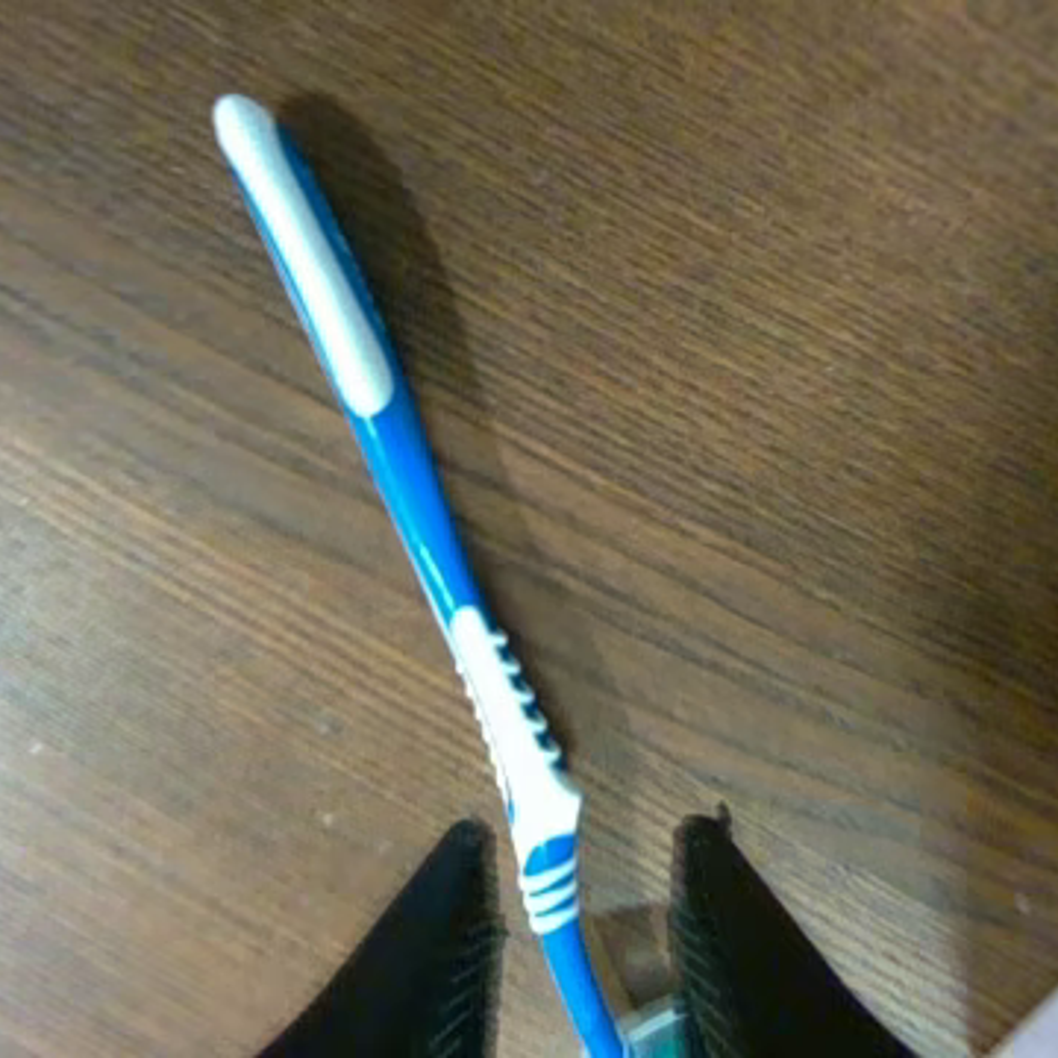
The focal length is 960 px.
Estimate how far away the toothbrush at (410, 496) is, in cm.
14.3
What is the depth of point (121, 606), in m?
0.155
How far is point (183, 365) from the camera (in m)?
0.151
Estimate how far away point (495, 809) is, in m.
0.156
